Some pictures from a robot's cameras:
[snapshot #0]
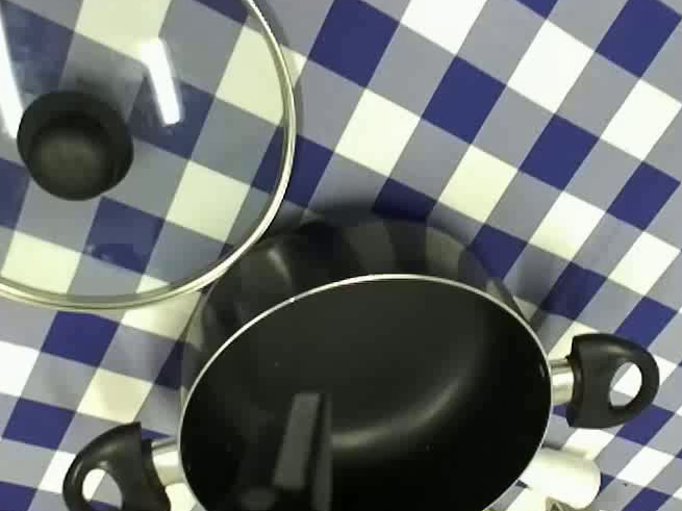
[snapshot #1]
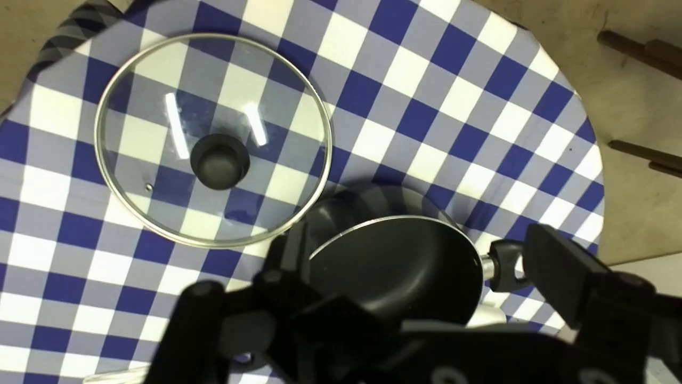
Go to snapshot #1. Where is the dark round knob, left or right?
left
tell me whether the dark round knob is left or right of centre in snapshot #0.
left
